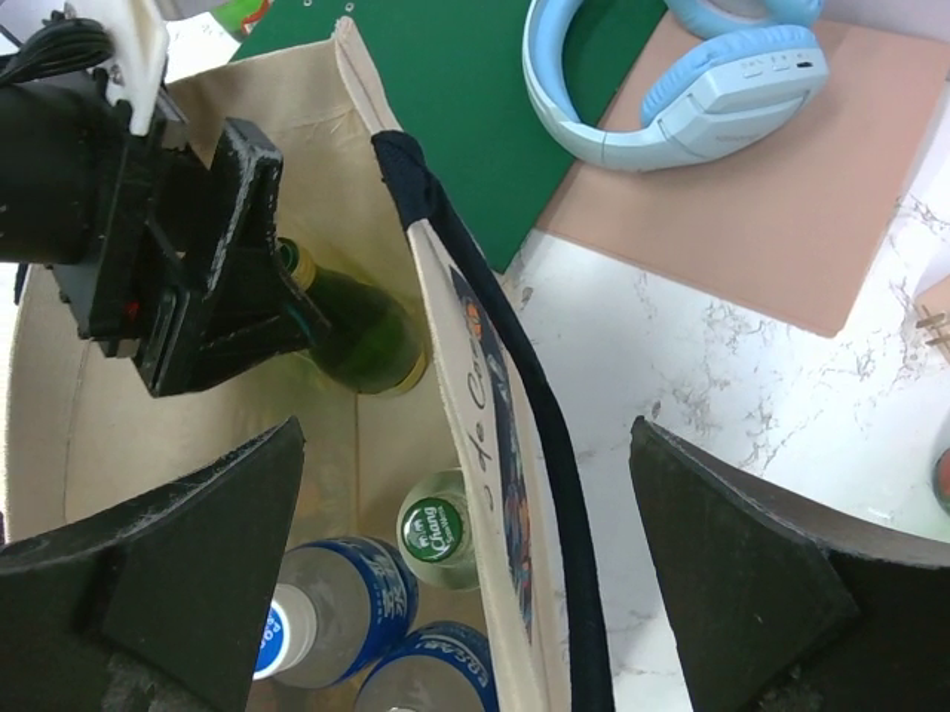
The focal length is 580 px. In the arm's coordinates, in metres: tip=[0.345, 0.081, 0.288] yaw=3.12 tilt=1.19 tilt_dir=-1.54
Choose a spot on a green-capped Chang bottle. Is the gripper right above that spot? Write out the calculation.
Green-capped Chang bottle: at (437, 548)
Going straight down, the gripper lands at: (525, 508)
Error right in the image ≈ -0.029 m
Error up in the image ≈ -0.027 m
Image right, in the arm's axes = (cos(yaw), sin(yaw)) = (cos(3.12), sin(3.12)) = (-1.000, 0.022)
Image up, in the arm's axes = (-sin(yaw), cos(yaw)) = (-0.022, -1.000)
Move = error right × image right + error up × image up = -0.029 × (-1.000, 0.022) + (-0.027) × (-0.022, -1.000) = (0.030, 0.026) m
Target = tip + move = (0.345, 0.081) + (0.030, 0.026) = (0.375, 0.107) m
Length of the move = √(0.030² + 0.026²) = 0.040 m
Lined up (within 0.02 m)? 0.040 ≥ 0.02, so no
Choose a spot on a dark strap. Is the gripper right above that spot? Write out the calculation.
Dark strap: at (420, 199)
Going straight down, the gripper lands at: (525, 508)
Error right in the image ≈ -0.014 m
Error up in the image ≈ 0.072 m
Image right, in the arm's axes = (cos(yaw), sin(yaw)) = (cos(3.12), sin(3.12)) = (-1.000, 0.022)
Image up, in the arm's axes = (-sin(yaw), cos(yaw)) = (-0.022, -1.000)
Move = error right × image right + error up × image up = -0.014 × (-1.000, 0.022) + 0.072 × (-0.022, -1.000) = (0.012, -0.072) m
Target = tip + move = (0.345, 0.081) + (0.012, -0.072) = (0.357, 0.009) m
Length of the move = √(0.012² + (-0.072)²) = 0.073 m
Lined up (within 0.02 m)? 0.073 ≥ 0.02, so no
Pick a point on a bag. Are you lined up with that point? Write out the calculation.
Bag: at (91, 444)
Going straight down, the gripper lands at: (525, 508)
Error right in the image ≈ -0.161 m
Error up in the image ≈ 0.014 m
Image right, in the arm's axes = (cos(yaw), sin(yaw)) = (cos(3.12), sin(3.12)) = (-1.000, 0.022)
Image up, in the arm's axes = (-sin(yaw), cos(yaw)) = (-0.022, -1.000)
Move = error right × image right + error up × image up = -0.161 × (-1.000, 0.022) + 0.014 × (-0.022, -1.000) = (0.161, -0.018) m
Target = tip + move = (0.345, 0.081) + (0.161, -0.018) = (0.506, 0.063) m
Length of the move = √(0.161² + (-0.018)²) = 0.162 m
Lined up (within 0.02 m)? 0.162 ≥ 0.02, so no
